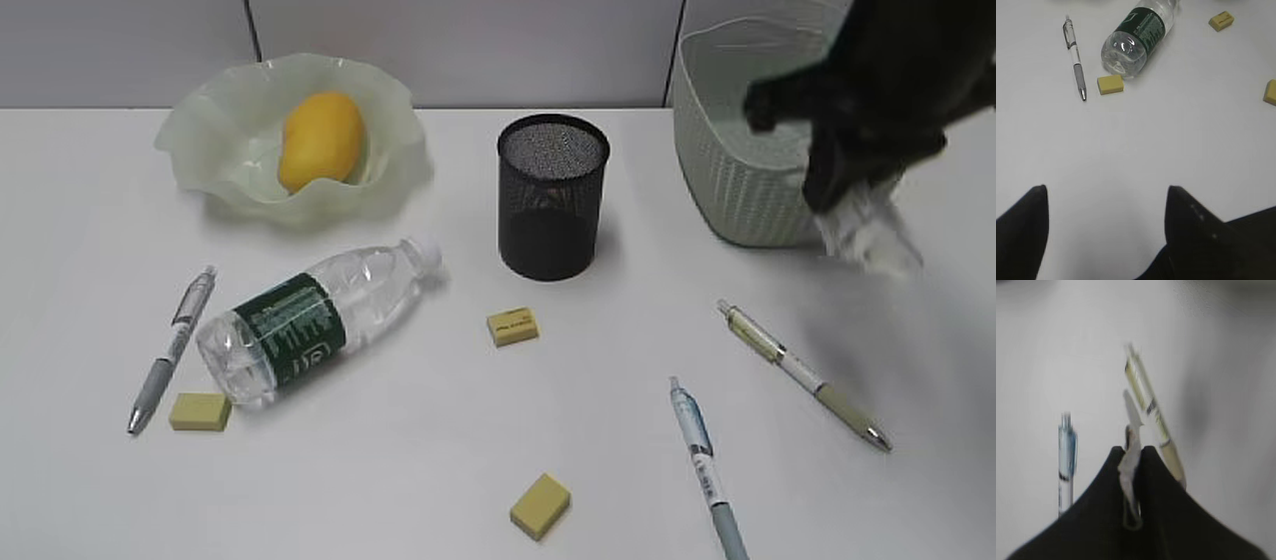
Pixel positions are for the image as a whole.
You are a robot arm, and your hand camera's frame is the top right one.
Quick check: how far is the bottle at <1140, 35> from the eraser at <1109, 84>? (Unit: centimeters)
7.2
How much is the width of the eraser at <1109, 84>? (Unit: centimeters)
2.3
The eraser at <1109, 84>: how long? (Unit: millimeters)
34
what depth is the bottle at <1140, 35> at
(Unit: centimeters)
35.9
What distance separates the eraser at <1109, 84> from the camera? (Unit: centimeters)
37.8
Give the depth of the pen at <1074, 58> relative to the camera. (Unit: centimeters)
39.4
